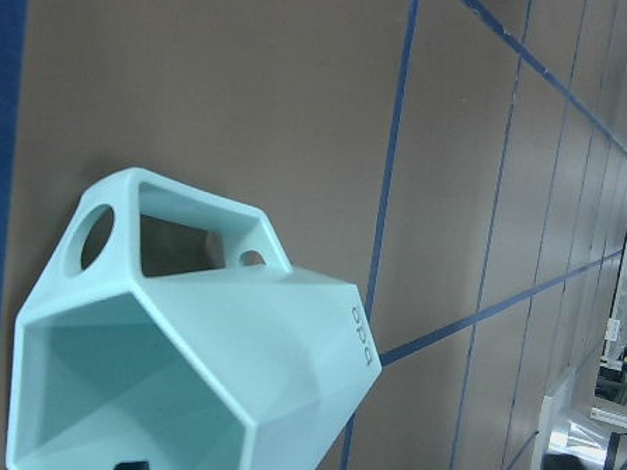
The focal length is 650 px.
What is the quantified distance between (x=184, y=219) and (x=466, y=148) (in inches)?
15.62

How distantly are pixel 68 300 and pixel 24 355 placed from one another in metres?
0.023

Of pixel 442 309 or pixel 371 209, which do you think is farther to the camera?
pixel 442 309

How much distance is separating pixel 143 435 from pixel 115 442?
0.013m

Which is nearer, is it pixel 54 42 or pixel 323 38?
pixel 54 42

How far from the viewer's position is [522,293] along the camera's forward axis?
81.0 cm

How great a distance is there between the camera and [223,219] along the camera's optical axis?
25.7 cm

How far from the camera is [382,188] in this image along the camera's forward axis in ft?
1.480

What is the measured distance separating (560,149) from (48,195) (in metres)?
0.776

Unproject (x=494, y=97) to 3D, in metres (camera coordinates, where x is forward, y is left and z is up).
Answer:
(0.631, -0.173, 0.132)

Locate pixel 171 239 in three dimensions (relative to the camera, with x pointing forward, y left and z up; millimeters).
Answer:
(247, 54, -2)

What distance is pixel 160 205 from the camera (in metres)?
0.224

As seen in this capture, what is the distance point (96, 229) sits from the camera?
0.204 meters

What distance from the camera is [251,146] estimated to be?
0.942 feet

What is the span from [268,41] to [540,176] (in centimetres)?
59.0

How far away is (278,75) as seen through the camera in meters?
0.301

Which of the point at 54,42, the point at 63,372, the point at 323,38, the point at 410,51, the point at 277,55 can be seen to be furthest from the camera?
the point at 410,51

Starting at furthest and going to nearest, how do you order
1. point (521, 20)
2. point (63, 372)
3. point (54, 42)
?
point (521, 20)
point (63, 372)
point (54, 42)

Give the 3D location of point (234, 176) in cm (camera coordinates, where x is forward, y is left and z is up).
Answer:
(27.8, 3.4, 2.5)

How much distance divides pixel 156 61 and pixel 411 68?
0.842ft

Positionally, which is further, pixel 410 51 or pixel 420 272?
pixel 420 272

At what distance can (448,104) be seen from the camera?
52.0cm

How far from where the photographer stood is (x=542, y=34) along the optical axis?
708 millimetres
